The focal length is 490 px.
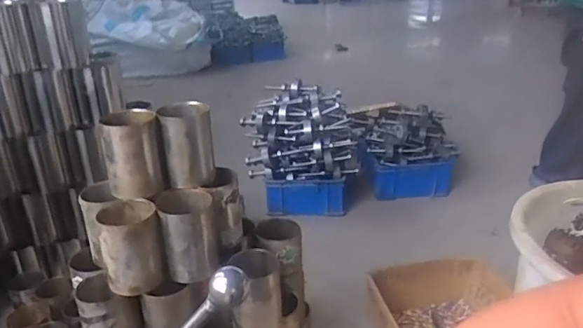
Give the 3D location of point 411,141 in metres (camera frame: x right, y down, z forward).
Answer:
(0.449, -0.085, 1.819)

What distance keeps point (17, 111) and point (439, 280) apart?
117.8 cm

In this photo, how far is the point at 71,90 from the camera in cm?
126.7

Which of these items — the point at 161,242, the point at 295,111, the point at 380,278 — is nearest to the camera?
the point at 161,242

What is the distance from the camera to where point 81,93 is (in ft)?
4.179

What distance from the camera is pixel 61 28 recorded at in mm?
1221

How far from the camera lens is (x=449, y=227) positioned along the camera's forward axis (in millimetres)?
1822

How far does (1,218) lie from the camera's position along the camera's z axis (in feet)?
4.323

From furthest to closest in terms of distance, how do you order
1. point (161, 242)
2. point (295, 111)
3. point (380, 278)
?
point (295, 111), point (380, 278), point (161, 242)

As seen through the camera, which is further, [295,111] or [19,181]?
[295,111]

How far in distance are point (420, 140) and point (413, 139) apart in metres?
0.032

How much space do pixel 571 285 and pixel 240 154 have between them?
1389 mm

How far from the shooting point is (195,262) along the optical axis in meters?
0.811

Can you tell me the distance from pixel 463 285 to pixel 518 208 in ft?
1.731

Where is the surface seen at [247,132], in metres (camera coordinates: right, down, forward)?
(-0.159, -0.111, 1.733)

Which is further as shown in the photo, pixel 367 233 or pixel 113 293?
pixel 367 233

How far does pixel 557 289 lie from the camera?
443 millimetres

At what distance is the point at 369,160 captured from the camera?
184.6cm

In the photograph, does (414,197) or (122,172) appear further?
(414,197)

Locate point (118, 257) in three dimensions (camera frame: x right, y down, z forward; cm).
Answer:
(-27.1, 14.7, 76.2)

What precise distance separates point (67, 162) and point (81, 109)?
151 millimetres

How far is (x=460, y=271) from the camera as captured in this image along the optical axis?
49.62 inches

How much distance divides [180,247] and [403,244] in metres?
1.172
